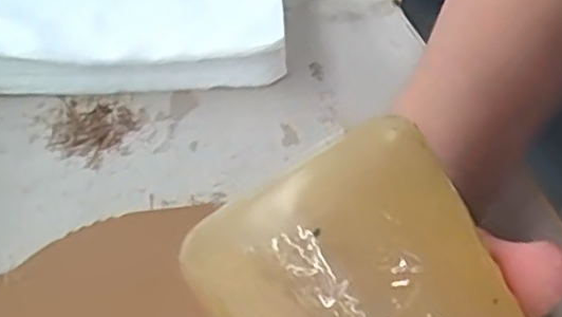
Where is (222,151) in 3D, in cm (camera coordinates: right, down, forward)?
(-3.2, -0.4, 38.1)

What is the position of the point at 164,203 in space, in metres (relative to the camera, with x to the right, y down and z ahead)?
(-0.058, 0.022, 0.349)

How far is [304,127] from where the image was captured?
0.403 meters

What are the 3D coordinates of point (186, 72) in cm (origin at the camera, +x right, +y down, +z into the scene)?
(-5.7, -5.2, 41.6)

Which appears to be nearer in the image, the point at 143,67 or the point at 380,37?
the point at 143,67

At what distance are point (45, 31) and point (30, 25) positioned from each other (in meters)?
0.014

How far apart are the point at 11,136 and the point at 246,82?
143 mm

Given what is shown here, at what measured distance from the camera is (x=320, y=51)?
0.467m

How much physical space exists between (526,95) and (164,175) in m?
0.177

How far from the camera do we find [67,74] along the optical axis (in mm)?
410

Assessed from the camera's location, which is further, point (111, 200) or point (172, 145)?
point (172, 145)

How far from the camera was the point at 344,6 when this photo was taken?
51.9 centimetres

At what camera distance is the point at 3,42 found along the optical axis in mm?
411

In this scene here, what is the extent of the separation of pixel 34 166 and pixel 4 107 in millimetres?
66

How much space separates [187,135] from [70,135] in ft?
0.222

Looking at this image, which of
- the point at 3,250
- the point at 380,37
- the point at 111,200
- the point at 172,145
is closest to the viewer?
the point at 3,250

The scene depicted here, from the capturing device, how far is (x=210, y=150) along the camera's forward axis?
38.3 cm

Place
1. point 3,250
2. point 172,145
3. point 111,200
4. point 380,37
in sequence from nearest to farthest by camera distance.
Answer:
point 3,250, point 111,200, point 172,145, point 380,37

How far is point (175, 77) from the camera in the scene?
0.419 metres

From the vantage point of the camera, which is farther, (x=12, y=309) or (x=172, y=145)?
(x=172, y=145)

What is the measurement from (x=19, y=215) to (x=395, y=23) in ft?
0.951

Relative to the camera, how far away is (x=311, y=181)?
5.89 inches

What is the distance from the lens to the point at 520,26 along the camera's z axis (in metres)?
0.321
